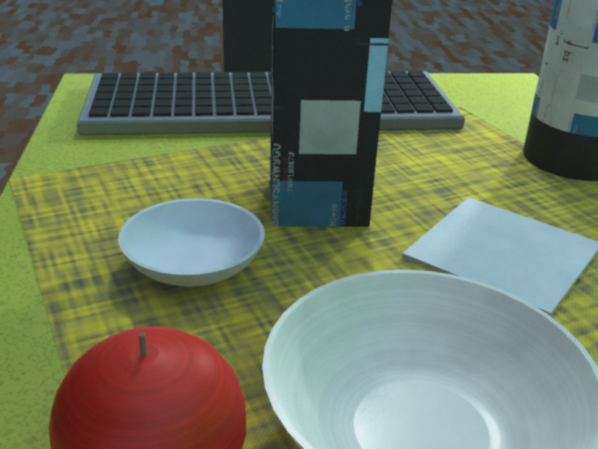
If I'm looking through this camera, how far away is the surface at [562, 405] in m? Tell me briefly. Around 0.339 m.
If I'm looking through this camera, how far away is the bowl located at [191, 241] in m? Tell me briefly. Around 0.491 m.
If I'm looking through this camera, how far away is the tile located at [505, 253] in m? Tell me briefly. Around 0.492 m.
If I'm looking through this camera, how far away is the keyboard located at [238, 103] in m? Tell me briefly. Around 0.677 m.
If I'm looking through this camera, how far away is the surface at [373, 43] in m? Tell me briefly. Around 0.453 m.
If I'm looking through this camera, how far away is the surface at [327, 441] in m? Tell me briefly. Around 0.335 m.
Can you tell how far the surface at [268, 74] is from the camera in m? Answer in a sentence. Its depth is about 0.751 m.
